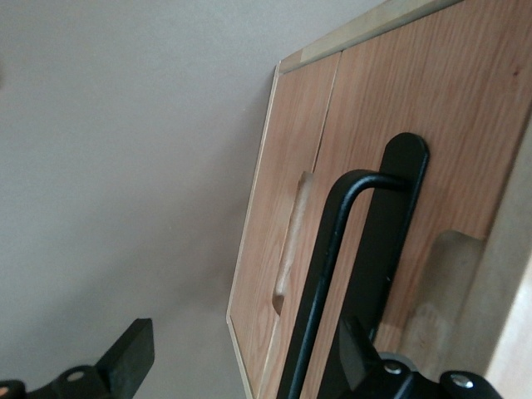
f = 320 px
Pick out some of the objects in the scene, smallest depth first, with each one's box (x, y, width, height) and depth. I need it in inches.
wooden cabinet: [228, 0, 304, 399]; 5.2 in
black metal door handle: [277, 133, 152, 266]; 5.8 in

